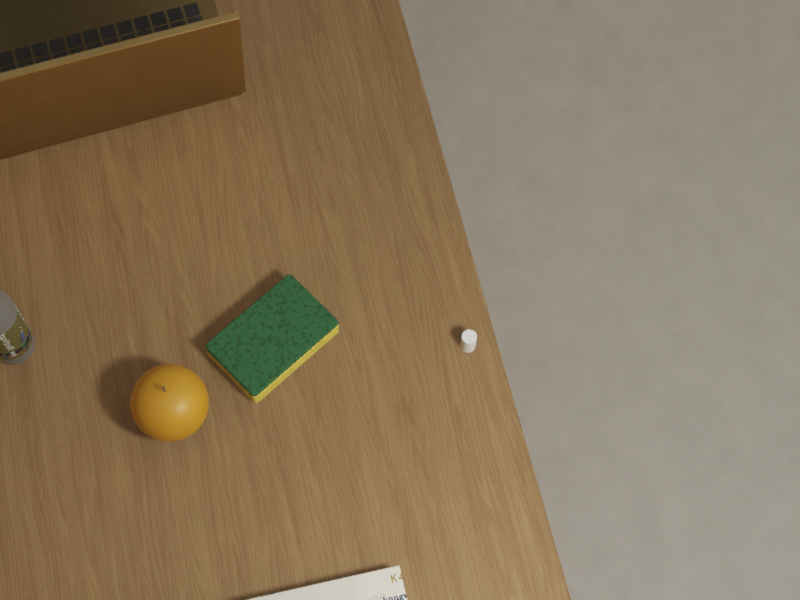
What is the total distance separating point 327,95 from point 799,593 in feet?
3.44

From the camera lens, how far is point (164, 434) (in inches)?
51.04

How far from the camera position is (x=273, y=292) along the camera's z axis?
1378 mm

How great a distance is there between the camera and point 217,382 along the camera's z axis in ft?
4.48

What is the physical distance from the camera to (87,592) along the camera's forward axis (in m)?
1.28

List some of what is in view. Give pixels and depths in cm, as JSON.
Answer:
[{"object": "cap", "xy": [468, 341], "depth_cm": 136.2}]

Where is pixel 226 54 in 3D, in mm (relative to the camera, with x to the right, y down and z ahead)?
(-175, -247, 1382)

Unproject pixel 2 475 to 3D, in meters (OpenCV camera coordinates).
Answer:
(-0.383, 0.169, 1.324)

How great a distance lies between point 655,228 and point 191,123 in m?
0.98

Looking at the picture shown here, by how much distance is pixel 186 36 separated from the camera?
131.1 centimetres

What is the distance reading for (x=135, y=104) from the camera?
4.697 feet

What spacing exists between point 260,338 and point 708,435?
963 millimetres

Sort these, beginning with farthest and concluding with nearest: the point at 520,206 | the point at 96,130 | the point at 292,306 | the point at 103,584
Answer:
the point at 520,206 > the point at 96,130 > the point at 292,306 > the point at 103,584

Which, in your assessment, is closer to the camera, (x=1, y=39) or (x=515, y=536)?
(x=515, y=536)

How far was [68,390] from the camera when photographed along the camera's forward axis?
1360 millimetres

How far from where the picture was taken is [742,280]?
7.188 ft

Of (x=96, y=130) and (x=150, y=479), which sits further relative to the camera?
(x=96, y=130)

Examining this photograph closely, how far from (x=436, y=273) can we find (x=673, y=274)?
0.87 metres
